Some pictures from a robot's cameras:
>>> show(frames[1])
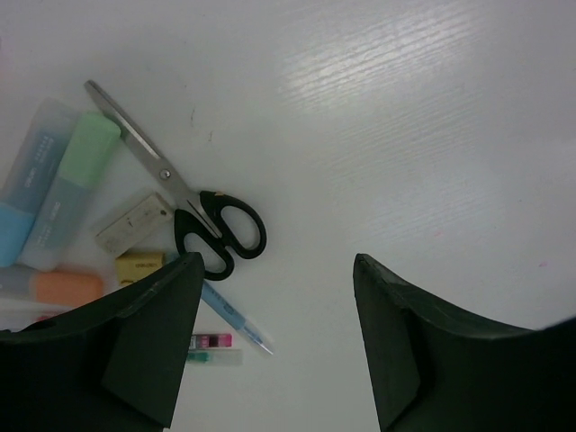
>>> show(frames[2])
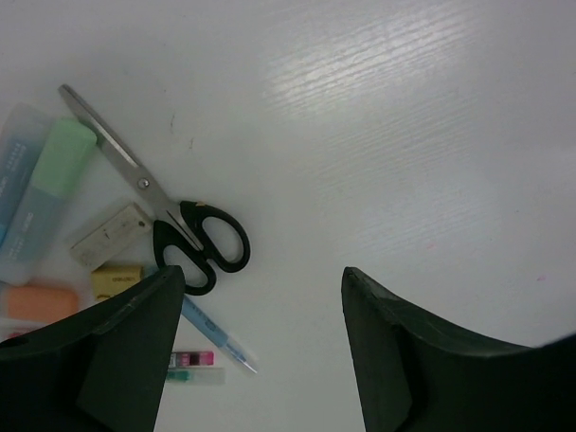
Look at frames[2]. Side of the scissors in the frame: left.
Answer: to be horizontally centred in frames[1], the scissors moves right.
